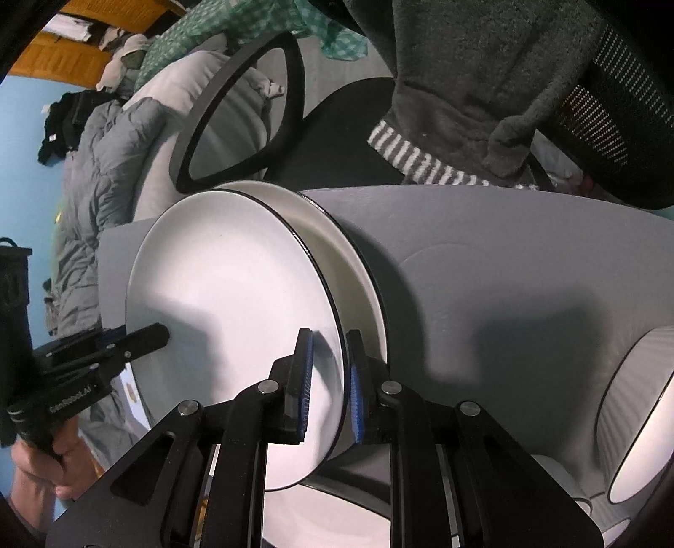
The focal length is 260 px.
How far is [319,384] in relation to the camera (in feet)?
0.393

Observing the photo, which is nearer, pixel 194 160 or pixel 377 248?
pixel 377 248

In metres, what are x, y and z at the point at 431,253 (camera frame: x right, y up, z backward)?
(0.051, 0.010, -0.118)

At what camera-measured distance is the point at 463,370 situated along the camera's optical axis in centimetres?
11.4

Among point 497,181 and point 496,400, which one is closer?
point 496,400

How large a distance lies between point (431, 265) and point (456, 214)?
2.8cm

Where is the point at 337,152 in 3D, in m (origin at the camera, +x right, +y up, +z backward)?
(0.016, 0.176, -0.349)

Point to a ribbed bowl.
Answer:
[640, 413]

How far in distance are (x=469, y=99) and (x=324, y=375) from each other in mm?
309

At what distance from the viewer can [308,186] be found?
0.373 meters

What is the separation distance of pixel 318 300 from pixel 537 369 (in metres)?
0.122

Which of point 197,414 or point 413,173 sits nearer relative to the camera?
point 197,414

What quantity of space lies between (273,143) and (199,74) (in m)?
0.598

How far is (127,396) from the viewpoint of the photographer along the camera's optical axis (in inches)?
11.54

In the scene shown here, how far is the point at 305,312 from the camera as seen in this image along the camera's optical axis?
0.124 m

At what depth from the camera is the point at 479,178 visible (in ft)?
0.854

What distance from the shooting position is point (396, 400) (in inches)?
2.78

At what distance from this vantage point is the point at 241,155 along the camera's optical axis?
2.752 ft
